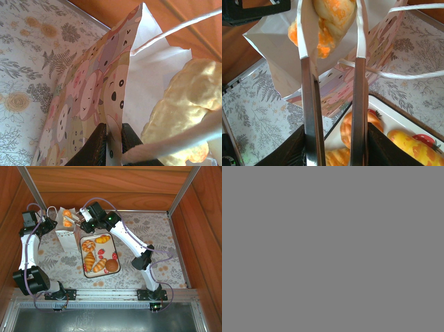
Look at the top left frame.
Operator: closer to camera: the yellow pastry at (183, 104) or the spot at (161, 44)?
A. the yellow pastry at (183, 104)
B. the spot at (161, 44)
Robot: A
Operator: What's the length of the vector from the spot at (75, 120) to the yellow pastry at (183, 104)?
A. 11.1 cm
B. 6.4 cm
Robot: A
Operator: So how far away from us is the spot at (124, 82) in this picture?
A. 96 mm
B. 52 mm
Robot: A
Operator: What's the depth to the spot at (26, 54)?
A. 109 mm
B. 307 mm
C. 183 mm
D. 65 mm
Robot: B
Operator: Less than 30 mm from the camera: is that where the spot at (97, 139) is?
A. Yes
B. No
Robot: B
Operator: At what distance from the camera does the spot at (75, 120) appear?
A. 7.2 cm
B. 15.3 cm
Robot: B
